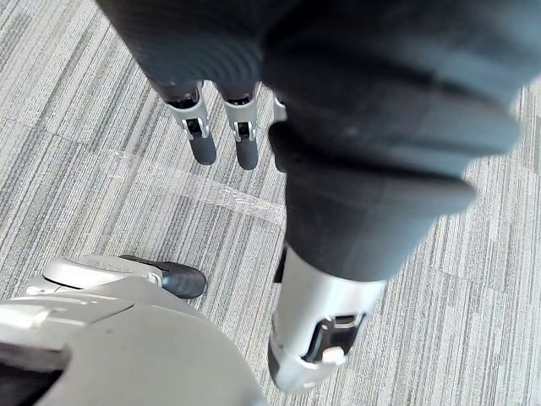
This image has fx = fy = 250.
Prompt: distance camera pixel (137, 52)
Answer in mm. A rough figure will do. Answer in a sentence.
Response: I'd estimate 66 mm.

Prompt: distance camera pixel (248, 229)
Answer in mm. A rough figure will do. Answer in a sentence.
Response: I'd estimate 605 mm.

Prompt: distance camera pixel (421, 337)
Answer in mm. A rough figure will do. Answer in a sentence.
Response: I'd estimate 720 mm.

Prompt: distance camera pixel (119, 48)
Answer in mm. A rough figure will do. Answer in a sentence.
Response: I'd estimate 567 mm.

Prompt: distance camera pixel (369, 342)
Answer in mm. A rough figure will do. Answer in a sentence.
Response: I'd estimate 665 mm.

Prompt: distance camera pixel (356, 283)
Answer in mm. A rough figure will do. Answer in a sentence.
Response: I'd estimate 77 mm.

